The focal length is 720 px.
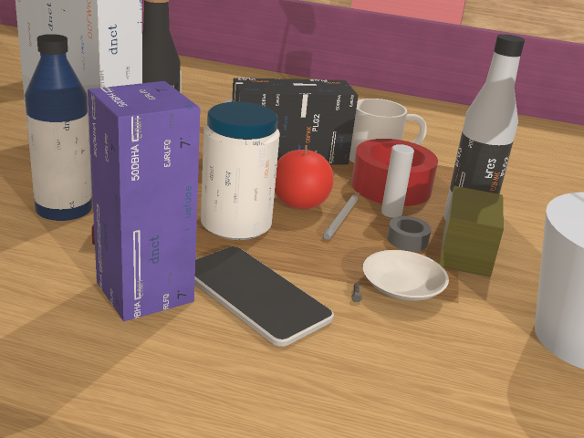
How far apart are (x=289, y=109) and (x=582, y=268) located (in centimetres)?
46.7

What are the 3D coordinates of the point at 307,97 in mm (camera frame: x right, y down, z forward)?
(20, -162, 957)

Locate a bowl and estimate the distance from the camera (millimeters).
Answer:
(405,275), 772 millimeters

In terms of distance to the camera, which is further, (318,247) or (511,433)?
(318,247)

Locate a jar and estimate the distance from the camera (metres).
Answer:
(239, 170), 0.763 metres

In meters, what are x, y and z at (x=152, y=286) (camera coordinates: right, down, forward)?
(-0.129, 0.063, 0.665)

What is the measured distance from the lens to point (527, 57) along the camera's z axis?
123.5 cm

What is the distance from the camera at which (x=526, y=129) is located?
4.002 feet

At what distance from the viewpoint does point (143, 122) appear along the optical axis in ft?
1.912

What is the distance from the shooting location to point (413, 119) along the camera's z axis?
3.362ft

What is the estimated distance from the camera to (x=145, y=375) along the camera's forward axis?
0.606 meters

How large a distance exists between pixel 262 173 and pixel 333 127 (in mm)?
243

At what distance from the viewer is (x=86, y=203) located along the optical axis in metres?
0.825

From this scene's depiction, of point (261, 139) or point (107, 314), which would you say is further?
point (261, 139)

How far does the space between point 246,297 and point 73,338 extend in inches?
6.52

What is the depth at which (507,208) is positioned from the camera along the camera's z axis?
94.7 centimetres

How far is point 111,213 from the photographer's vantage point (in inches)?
24.83

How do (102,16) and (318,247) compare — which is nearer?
(102,16)

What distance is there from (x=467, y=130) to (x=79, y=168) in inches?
17.48
